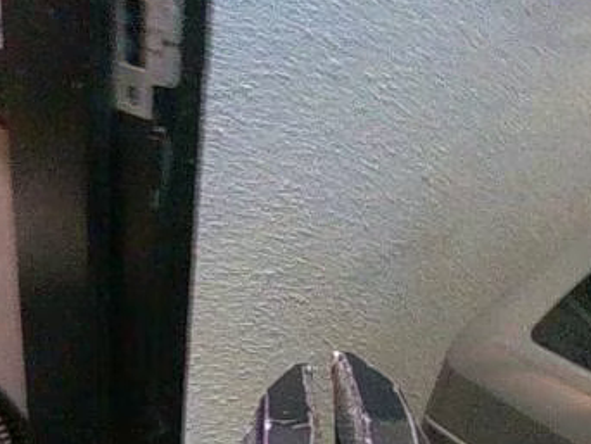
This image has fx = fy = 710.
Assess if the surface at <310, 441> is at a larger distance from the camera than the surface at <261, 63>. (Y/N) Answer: N
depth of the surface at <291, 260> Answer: 38.1 centimetres
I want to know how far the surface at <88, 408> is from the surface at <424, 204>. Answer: 24.9 centimetres
